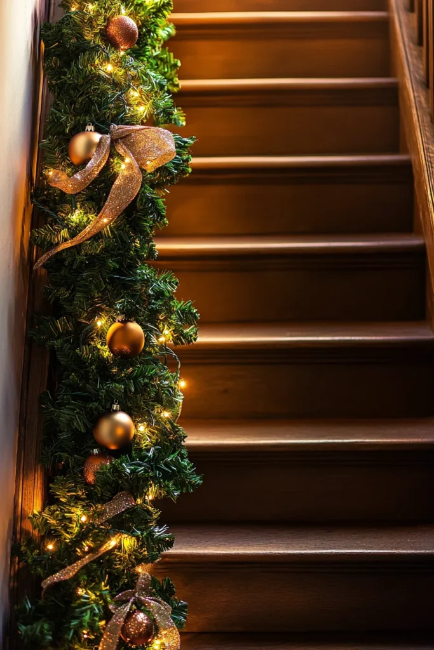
How long is the ribbon tail at 111,205 in reality? Write numbers in words.
Answer: twenty-five centimetres
Tell me the width of the gold ornament ball at 114,430 in the real world. Write numbers in words.
Answer: seven centimetres
closest to cam between the stair tread at 288,244 and the gold ornament ball at 114,430?
Answer: the gold ornament ball
Quick question, how long is the gold glitter ribbon bow at 127,181? Write numbers in words.
Answer: thirty-two centimetres
Looking at this photo, what's the depth of the wooden stair step at 300,276? Write numbers in words.
Answer: two hundred thirty-eight centimetres
